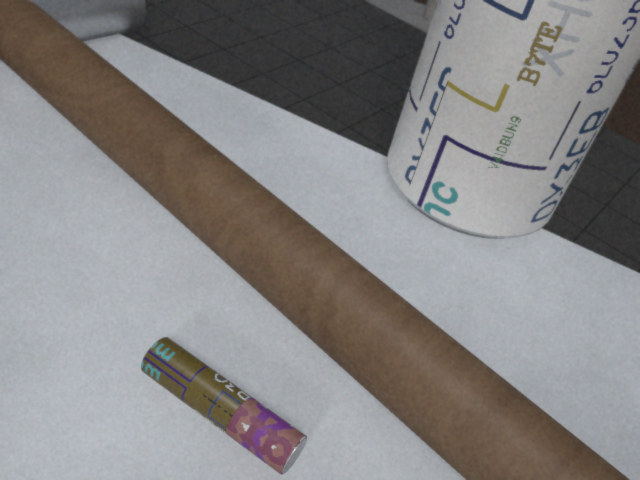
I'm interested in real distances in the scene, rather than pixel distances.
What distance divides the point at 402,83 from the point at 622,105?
2.555 meters

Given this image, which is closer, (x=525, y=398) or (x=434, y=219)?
(x=525, y=398)

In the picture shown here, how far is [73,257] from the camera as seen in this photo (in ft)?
0.654

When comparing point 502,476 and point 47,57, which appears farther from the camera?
point 47,57

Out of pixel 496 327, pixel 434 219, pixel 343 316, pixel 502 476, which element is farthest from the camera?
pixel 434 219

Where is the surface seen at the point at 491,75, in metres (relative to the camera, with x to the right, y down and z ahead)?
(0.051, -0.049, 0.205)

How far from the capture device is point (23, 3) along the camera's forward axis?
252 mm

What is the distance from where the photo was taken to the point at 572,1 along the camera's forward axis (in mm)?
185

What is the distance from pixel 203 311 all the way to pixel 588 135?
0.134 m

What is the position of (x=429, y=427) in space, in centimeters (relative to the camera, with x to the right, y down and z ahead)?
(2.6, 4.4, 16.3)

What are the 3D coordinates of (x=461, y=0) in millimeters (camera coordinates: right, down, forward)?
(42, -71, 205)

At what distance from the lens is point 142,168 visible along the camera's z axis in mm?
210

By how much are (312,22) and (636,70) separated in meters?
2.910

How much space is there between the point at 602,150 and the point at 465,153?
127 mm

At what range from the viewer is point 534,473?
15.0 cm

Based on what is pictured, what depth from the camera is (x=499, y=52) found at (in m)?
0.200

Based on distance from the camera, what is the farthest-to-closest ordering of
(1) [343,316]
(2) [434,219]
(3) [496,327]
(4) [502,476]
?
(2) [434,219]
(3) [496,327]
(1) [343,316]
(4) [502,476]

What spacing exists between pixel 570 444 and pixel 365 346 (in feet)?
0.169

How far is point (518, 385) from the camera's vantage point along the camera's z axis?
7.79 inches

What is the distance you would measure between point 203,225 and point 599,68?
0.123m

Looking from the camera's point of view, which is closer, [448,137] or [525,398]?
[525,398]

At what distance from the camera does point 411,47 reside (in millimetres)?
358

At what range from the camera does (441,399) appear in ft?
0.528
